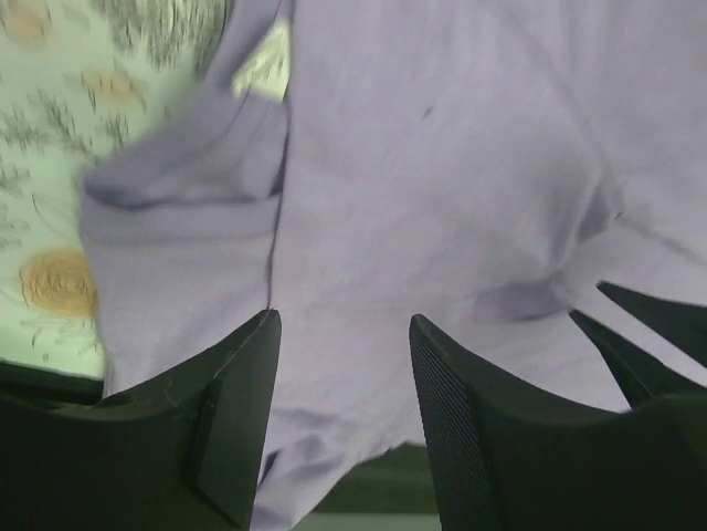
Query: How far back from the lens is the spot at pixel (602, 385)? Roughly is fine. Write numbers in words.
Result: Forty-two centimetres.
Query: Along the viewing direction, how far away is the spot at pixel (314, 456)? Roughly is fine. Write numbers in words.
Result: Thirty-one centimetres.
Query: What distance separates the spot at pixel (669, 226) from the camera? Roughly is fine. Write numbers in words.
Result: Thirty centimetres.
